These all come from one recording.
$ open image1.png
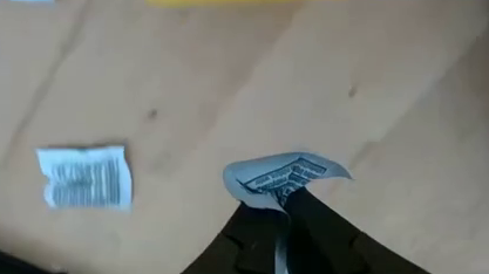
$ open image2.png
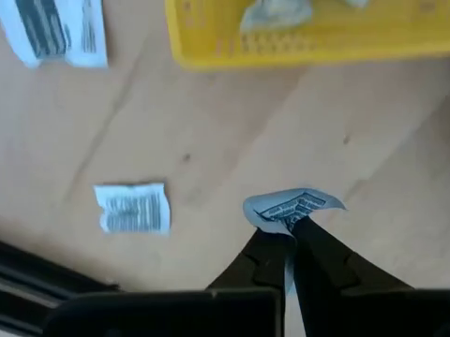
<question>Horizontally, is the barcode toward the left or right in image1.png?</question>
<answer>Left.</answer>
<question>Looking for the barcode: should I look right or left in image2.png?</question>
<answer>Left.</answer>
